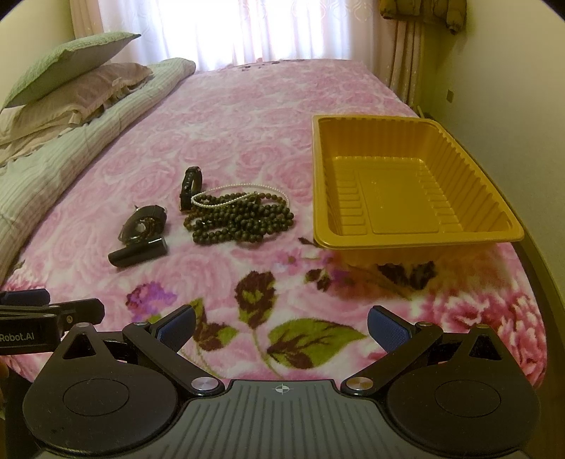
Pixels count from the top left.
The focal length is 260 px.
1. Can you tell how much farther the camera is from the surface at [167, 48] than from the surface at [283, 202]?
Seen from the camera, the surface at [167, 48] lies further off than the surface at [283, 202] by about 1099 millimetres.
2. Tell me the depth offset from the surface at [331, 278] to the surface at [160, 188].
From the camera, the surface at [160, 188] is more distant than the surface at [331, 278] by 143 millimetres.
3. Guess how far the surface at [188, 234] is from the lens.
By my estimate, the surface at [188, 234] is 313 millimetres from the camera.
4. Is the surface at [357, 53] less than 1000 millimetres from the camera? (Y/N)
N
5. If I'm looking through this camera, how far away is the surface at [183, 47]?
The estimated depth of the surface at [183, 47] from the camera is 1442 millimetres.
6. Measure how far the surface at [331, 278] and the surface at [283, 202] are from each other.
From the surface at [331, 278] to the surface at [283, 202] it is 128 millimetres.
